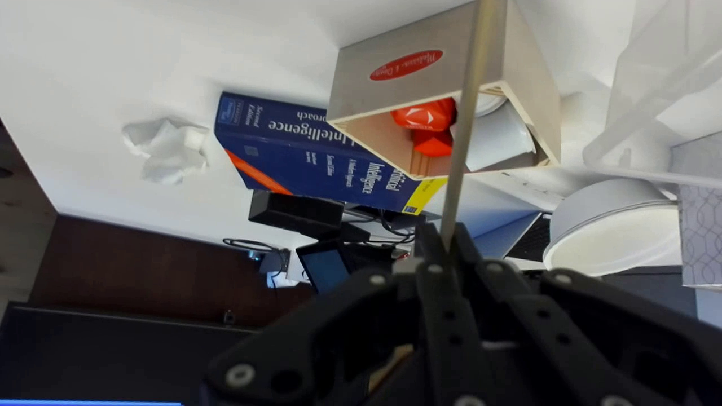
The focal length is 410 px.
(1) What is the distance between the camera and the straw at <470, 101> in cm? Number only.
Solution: 14.3
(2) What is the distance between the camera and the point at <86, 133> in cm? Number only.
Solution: 58.5
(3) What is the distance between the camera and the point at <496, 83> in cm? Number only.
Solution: 22.9
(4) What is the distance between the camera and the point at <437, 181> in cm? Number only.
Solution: 45.9
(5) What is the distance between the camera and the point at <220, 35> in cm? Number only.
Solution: 32.5
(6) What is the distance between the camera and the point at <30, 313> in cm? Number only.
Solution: 122.2
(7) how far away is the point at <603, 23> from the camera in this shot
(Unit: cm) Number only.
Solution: 26.1
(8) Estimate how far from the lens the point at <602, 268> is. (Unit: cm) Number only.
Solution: 51.6
